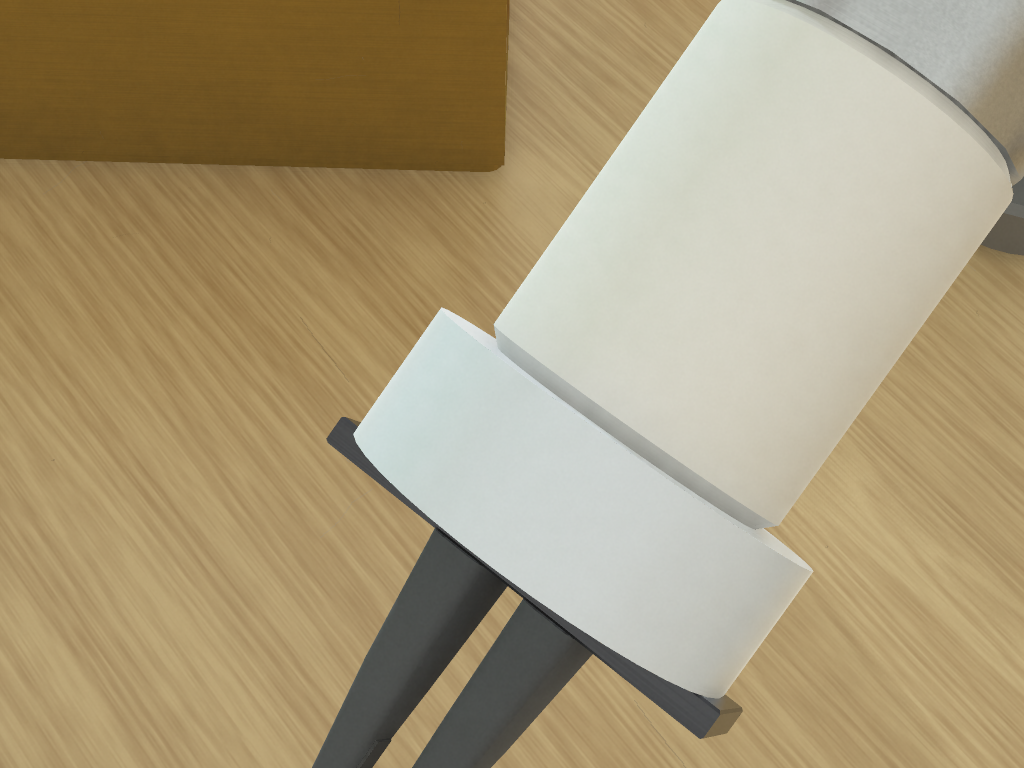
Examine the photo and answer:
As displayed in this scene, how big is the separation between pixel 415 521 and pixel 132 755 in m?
0.153

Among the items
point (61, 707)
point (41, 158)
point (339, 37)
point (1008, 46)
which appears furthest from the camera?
point (41, 158)

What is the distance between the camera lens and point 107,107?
2.479 ft

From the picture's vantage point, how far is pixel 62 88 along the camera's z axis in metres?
0.742

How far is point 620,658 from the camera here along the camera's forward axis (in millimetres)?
273

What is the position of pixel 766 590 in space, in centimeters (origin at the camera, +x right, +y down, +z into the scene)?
(4.3, 3.5, 26.5)

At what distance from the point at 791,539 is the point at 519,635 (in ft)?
1.407

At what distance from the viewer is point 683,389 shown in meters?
0.258

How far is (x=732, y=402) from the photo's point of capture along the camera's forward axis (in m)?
0.259

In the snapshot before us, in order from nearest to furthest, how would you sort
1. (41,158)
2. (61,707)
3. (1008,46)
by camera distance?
(1008,46) < (61,707) < (41,158)

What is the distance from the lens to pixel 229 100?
29.44 inches

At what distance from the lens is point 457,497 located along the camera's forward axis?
25.5 centimetres

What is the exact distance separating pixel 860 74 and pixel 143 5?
0.493m

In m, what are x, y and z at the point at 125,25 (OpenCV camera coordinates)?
(-0.171, -0.158, 0.697)

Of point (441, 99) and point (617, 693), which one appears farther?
point (441, 99)

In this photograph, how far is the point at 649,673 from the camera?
0.271 m

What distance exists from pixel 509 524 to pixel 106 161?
600 mm

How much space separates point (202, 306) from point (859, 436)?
31.4 centimetres

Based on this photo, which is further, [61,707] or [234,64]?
[234,64]

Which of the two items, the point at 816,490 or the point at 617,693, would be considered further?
the point at 816,490

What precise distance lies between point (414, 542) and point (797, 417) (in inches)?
17.16

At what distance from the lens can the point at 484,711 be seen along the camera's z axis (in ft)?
0.922

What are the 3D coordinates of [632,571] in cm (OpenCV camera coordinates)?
(1.9, 3.0, 25.1)
